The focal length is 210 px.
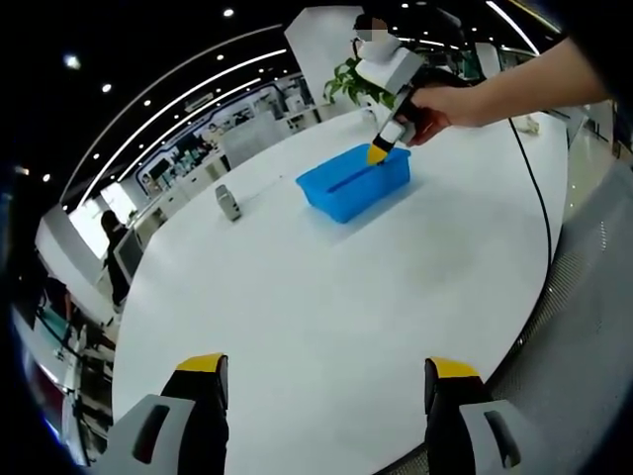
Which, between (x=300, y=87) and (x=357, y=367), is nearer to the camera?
(x=357, y=367)

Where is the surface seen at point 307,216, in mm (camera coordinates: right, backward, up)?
(-37, -349, 68)

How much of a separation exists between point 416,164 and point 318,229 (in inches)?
9.33

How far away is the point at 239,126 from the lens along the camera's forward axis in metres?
1.299

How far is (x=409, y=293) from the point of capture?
193 millimetres

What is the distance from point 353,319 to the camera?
0.644 ft

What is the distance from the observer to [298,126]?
125.79 inches

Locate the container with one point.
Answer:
(350,183)

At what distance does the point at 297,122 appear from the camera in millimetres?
3152

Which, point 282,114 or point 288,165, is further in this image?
point 282,114

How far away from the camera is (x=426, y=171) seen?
0.329 meters

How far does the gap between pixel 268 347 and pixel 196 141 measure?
5361 mm

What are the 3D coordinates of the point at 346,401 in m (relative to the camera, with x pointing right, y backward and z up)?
(0.015, -0.144, -0.120)

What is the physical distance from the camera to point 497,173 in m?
0.264

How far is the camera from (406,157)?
29.3 centimetres

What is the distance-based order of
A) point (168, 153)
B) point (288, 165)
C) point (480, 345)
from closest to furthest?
point (480, 345)
point (288, 165)
point (168, 153)

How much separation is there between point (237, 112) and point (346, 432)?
212.98 inches

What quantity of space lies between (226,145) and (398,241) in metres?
1.567
